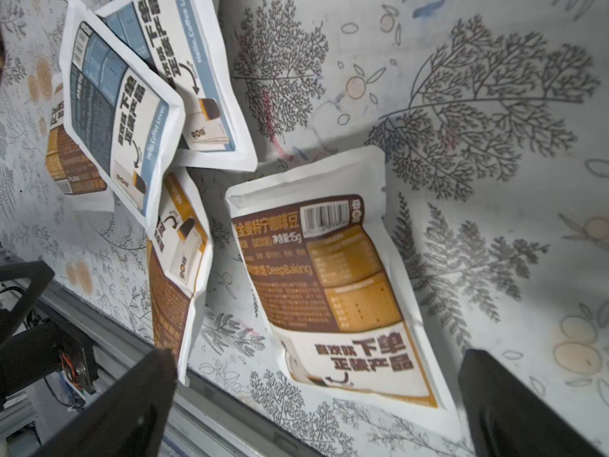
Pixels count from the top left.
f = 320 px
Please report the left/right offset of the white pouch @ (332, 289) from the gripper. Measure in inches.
Right: 0.2 inches
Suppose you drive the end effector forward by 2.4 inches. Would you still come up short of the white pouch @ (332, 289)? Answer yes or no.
No
